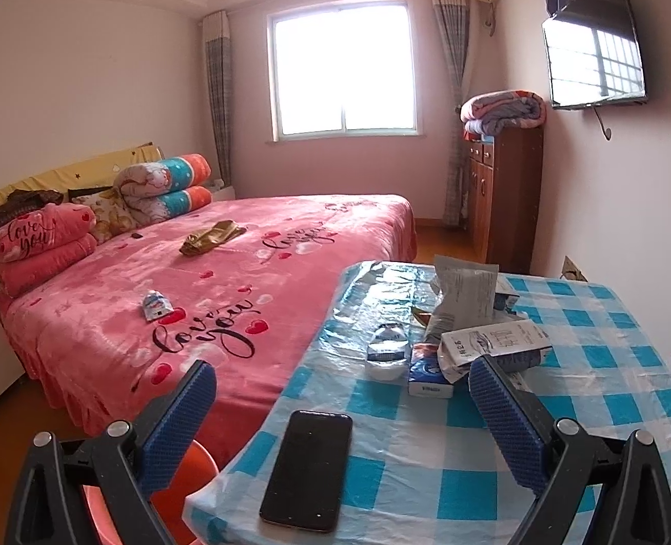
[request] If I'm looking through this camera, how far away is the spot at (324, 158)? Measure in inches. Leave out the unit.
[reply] 113.4
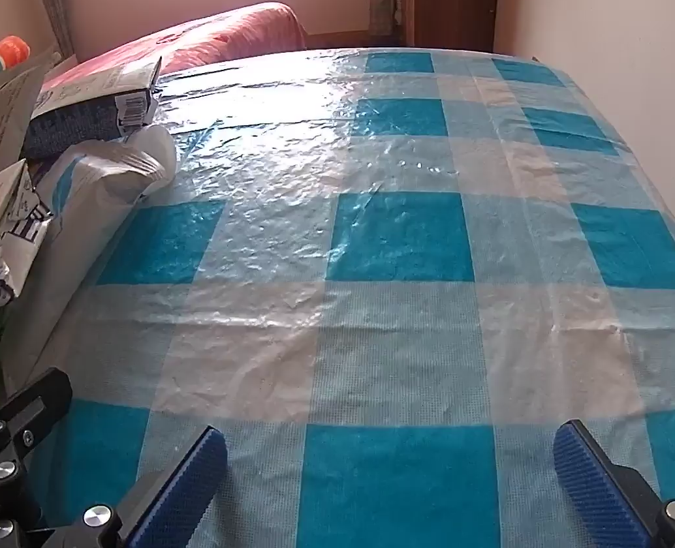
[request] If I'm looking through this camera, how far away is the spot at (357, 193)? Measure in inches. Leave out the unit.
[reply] 7.4
